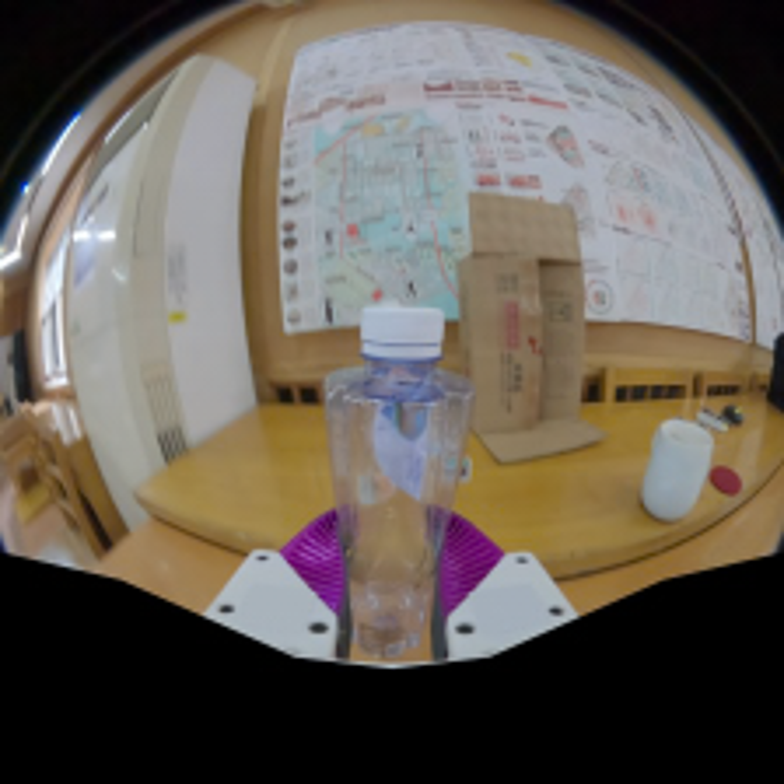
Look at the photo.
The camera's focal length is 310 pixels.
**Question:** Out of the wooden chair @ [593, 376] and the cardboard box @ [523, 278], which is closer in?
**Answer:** The cardboard box is nearer the lens.

